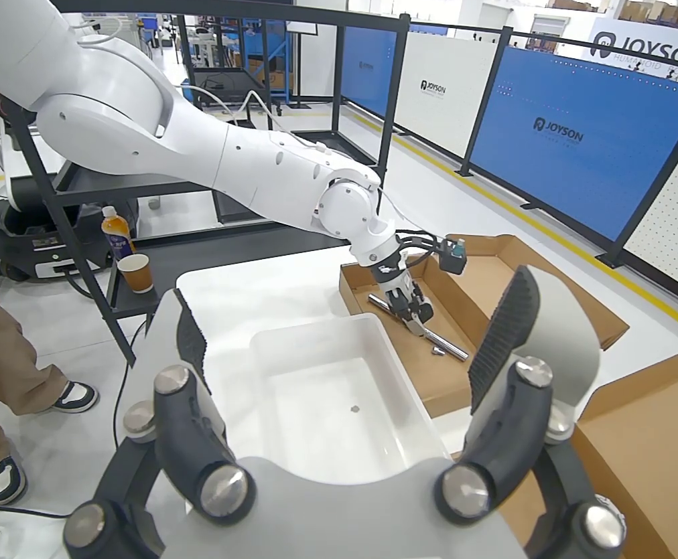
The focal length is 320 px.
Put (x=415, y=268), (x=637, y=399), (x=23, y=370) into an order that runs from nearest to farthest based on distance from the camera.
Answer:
1. (x=637, y=399)
2. (x=415, y=268)
3. (x=23, y=370)

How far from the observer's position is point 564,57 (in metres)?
1.60

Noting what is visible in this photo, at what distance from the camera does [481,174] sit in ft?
7.64

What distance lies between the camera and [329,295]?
0.66m

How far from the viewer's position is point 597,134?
156.3 centimetres

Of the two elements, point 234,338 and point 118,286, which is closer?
point 234,338

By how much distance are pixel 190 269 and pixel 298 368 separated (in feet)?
1.71

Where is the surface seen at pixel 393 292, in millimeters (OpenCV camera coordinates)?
(86, 24, 512)

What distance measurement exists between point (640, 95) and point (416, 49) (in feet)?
5.97

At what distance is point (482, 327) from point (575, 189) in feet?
5.68

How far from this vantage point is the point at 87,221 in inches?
47.18

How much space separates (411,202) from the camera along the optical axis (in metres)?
2.04

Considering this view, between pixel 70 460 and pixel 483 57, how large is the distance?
2.86 metres

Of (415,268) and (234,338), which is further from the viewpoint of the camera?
(415,268)

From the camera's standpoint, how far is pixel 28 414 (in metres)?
0.94

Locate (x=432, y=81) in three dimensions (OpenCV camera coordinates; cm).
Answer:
(77.1, -162.9, 250.5)

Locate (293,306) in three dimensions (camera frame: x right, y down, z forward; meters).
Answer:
(-0.085, 0.054, 0.634)

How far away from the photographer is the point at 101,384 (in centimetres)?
102.2

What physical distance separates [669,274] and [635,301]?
0.809 feet

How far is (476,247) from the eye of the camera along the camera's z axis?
71.4cm

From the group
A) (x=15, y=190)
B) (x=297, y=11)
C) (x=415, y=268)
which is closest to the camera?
(x=297, y=11)

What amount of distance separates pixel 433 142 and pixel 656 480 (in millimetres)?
2754

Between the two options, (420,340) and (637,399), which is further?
(420,340)
